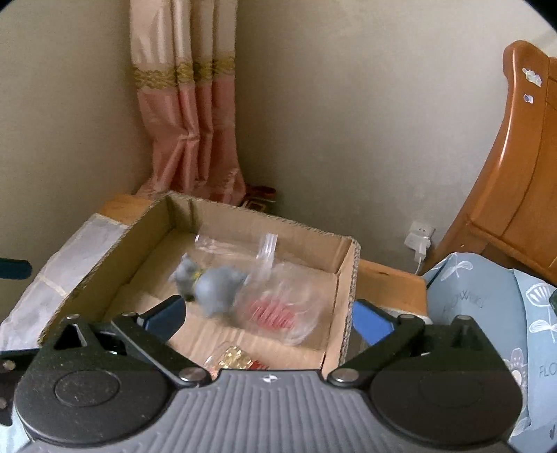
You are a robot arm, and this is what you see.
the depth at point column 386, row 71 in m?
0.529 m
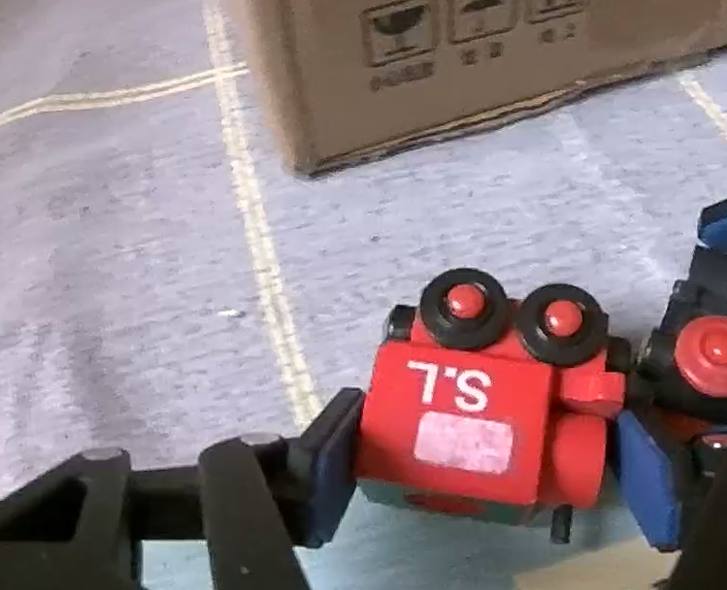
the depth at point column 343, row 469 in m?
0.128 m
